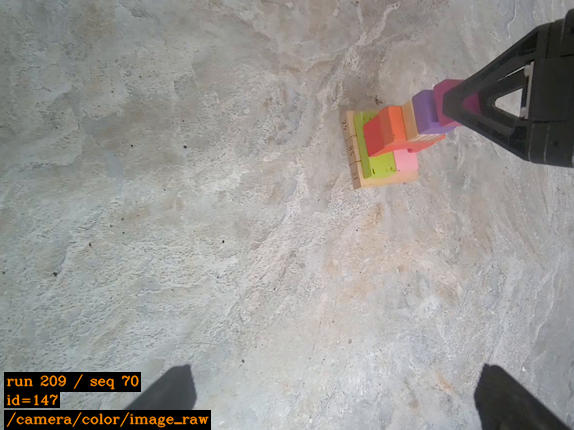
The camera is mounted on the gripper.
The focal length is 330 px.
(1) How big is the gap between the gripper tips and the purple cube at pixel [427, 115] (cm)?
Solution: 22.0 cm
